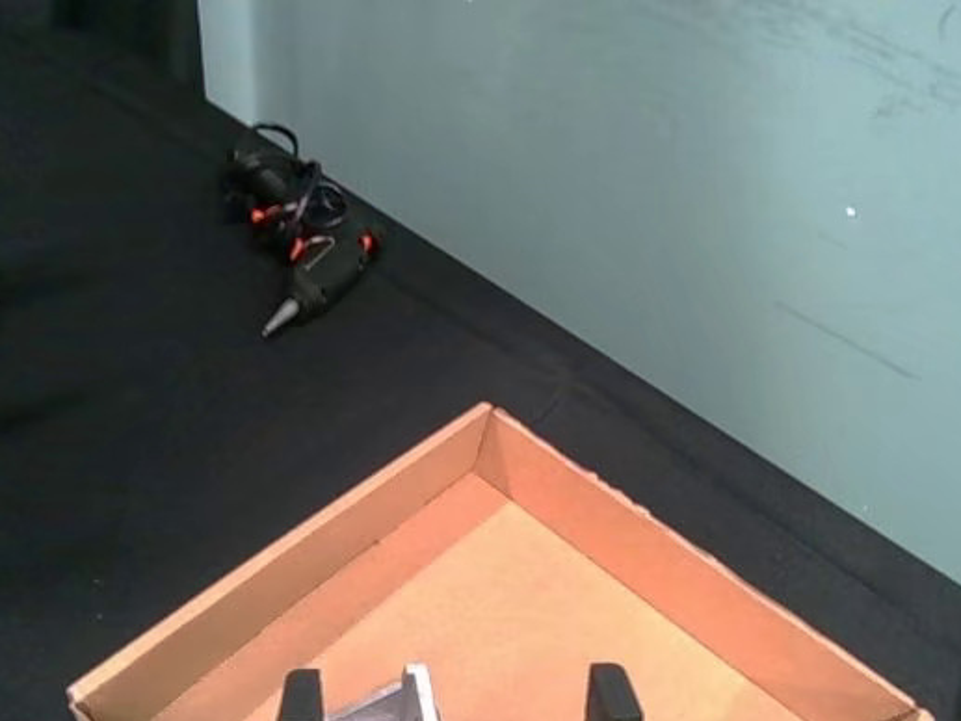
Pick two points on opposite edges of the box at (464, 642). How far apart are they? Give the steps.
Physical size ≈ 24.3 cm
Opposite edges: (149, 631), (850, 656)
Size in the image = √((850 − 149)² + (656 − 631)²) = 701 px
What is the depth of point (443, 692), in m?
0.266
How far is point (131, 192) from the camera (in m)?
0.474
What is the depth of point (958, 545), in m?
0.599
